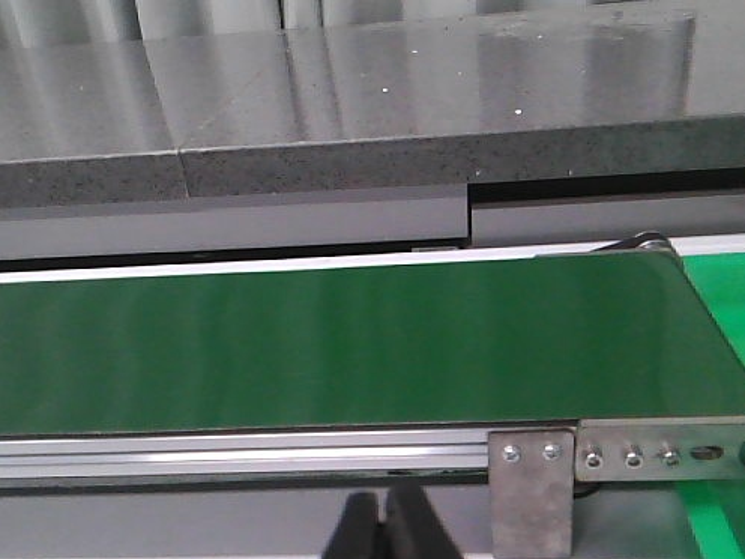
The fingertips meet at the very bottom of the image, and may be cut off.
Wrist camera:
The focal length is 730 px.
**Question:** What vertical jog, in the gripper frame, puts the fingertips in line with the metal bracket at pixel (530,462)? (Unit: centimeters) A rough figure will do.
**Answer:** 7cm down

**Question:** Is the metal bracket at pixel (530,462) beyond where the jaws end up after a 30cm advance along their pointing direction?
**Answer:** no

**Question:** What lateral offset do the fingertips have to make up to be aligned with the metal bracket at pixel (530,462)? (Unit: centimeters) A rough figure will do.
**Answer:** 6cm to the right

